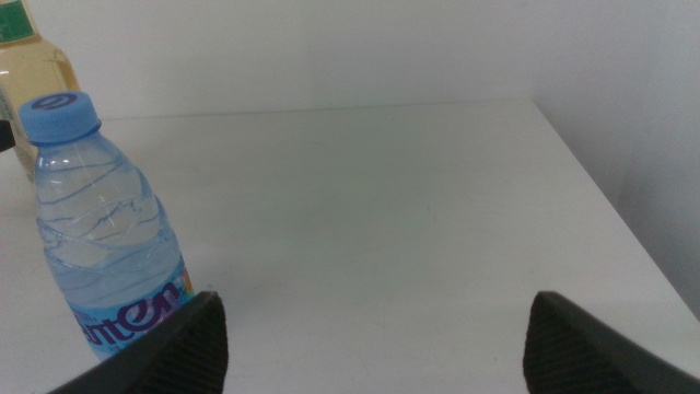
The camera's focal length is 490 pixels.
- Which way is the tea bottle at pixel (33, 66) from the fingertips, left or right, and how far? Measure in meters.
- 0.261 m left.
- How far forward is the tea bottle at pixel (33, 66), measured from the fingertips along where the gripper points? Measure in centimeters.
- Approximately 30.5 cm.
